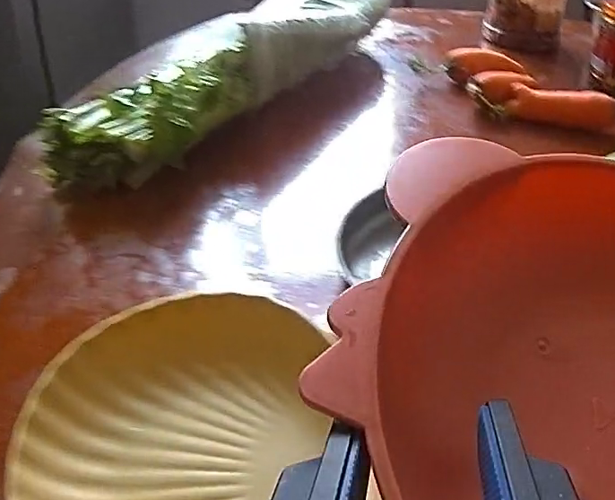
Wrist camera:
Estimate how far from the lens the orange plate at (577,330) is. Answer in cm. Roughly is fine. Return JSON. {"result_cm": 14}
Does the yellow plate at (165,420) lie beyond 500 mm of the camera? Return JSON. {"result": false}
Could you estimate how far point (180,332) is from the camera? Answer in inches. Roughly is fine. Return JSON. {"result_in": 9}
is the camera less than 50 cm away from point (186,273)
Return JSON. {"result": true}
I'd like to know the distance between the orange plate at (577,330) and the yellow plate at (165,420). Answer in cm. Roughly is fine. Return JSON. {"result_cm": 16}
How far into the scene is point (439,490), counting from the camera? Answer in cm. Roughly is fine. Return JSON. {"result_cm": 11}
